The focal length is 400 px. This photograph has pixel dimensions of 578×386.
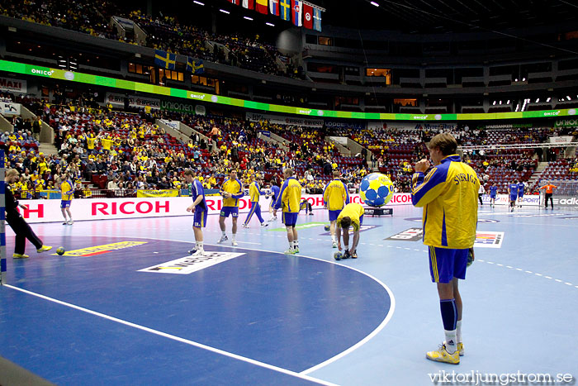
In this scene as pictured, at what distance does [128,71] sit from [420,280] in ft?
122

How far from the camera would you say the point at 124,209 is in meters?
19.8

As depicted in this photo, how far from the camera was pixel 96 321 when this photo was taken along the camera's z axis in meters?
4.78

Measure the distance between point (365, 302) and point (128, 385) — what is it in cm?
326

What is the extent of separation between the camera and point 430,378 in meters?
3.34

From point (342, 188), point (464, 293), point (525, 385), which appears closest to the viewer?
point (525, 385)

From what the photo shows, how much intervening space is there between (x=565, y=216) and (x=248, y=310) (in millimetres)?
21195

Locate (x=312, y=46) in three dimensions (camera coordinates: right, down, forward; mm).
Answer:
(3052, -18956, 52094)

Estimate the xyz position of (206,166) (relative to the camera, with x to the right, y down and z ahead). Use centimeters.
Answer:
(-561, -180, 2741)

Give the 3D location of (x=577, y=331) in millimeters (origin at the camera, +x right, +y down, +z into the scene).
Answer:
(3130, 1495, 4355)

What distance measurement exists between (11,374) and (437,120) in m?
56.1

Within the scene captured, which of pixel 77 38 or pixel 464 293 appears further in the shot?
pixel 77 38

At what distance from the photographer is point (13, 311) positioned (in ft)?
17.1

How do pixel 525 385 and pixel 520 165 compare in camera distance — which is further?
pixel 520 165

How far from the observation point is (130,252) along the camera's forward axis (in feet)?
32.5

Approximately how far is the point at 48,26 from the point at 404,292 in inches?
1266

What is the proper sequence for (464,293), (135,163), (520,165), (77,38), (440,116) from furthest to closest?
(440,116)
(520,165)
(77,38)
(135,163)
(464,293)

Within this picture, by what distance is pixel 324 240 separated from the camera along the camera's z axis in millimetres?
11992

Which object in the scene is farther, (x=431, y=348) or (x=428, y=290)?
(x=428, y=290)

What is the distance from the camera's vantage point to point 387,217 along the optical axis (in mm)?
19797

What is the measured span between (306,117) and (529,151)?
2534cm

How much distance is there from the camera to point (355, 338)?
165 inches

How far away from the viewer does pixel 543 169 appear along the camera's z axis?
1535 inches
